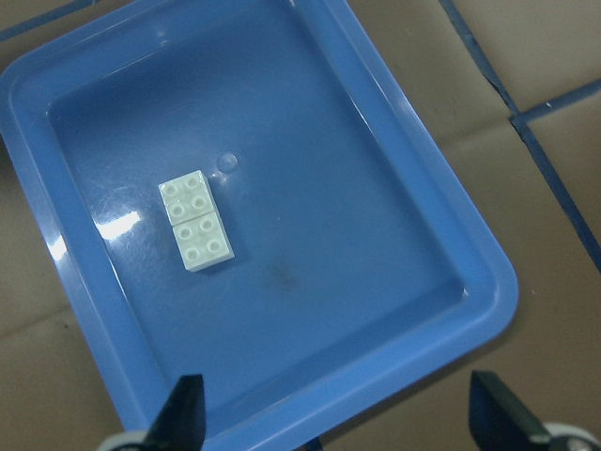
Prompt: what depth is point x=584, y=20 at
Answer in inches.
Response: Roughly 13.6 inches

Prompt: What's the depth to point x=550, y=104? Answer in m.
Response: Roughly 0.332 meters

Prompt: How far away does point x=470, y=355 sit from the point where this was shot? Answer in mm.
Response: Roughly 300 millimeters

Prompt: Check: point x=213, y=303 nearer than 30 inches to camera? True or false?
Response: True

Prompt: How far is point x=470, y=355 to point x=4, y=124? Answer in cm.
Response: Roughly 37.2 centimeters

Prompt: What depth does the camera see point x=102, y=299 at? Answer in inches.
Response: Roughly 12.0 inches

